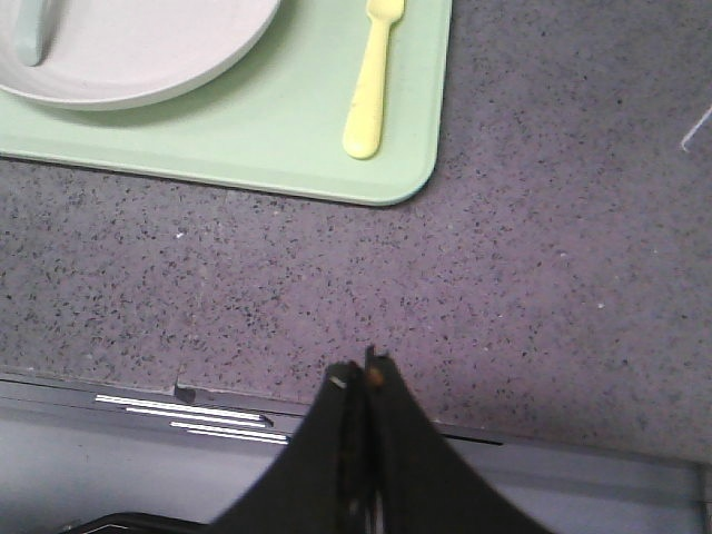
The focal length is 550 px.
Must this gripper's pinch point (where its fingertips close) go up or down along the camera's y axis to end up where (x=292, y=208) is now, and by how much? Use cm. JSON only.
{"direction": "up", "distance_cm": 5.9}

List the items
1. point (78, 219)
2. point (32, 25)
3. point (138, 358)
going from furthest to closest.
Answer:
point (32, 25), point (78, 219), point (138, 358)

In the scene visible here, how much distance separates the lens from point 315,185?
32.3 centimetres

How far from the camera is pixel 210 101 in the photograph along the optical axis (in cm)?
35.1

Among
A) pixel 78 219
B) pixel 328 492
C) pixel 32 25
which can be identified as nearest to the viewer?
pixel 328 492

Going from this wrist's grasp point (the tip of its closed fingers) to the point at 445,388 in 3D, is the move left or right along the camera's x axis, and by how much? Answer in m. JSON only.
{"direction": "right", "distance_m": 0.045}

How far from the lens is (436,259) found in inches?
12.24

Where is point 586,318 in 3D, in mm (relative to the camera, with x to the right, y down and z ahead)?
(127, 35, 298)

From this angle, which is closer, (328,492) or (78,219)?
(328,492)

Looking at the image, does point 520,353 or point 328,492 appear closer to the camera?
point 328,492

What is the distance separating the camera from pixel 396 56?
0.366 meters

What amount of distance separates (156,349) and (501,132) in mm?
240

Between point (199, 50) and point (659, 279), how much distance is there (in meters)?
0.314

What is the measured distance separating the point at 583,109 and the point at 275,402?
0.260 m

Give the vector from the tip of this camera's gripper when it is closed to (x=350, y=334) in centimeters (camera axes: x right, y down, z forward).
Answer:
(-0.4, 1.1, 17.8)

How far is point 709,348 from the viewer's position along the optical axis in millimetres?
292

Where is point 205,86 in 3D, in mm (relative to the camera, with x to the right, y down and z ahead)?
(-95, -108, 356)

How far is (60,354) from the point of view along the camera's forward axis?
29.0 centimetres

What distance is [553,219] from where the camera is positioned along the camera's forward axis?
32.1cm

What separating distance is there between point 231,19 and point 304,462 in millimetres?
361

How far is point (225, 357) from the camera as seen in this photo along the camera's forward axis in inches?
11.38

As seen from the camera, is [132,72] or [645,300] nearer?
[645,300]

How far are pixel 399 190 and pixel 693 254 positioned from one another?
16.9cm

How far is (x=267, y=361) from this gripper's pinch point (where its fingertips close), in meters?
0.180

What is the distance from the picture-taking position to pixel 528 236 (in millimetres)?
316

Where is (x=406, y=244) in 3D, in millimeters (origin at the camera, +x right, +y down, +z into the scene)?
(31, -6, 314)

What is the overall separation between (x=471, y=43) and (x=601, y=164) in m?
0.119
